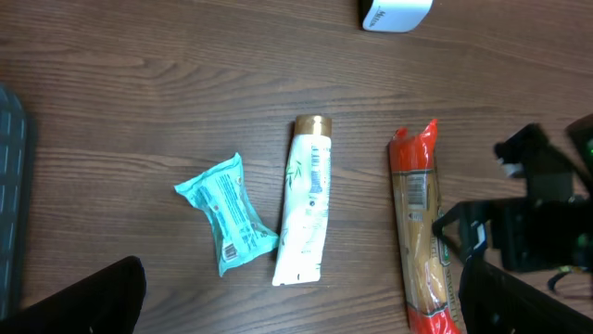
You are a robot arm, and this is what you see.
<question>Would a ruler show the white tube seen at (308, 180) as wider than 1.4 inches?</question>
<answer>yes</answer>
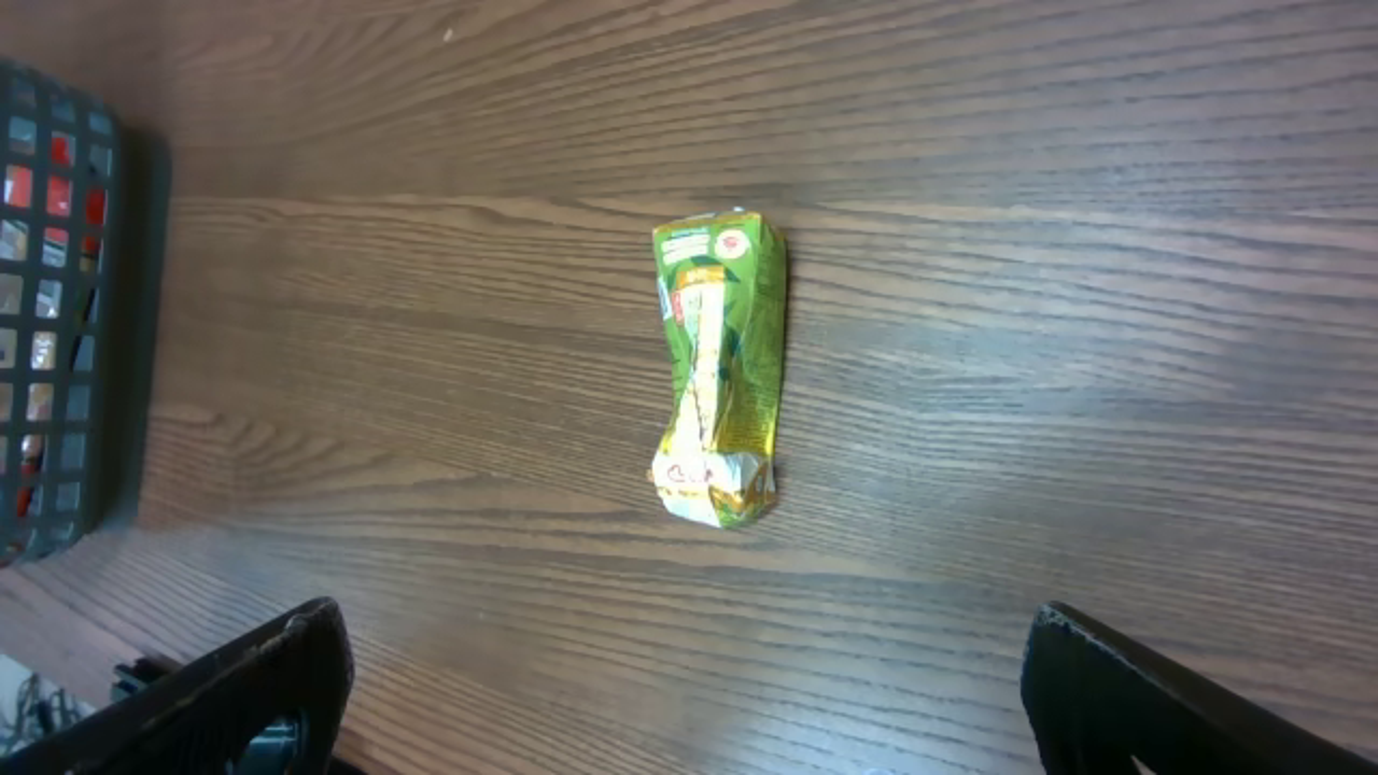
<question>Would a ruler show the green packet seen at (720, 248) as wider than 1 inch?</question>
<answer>yes</answer>
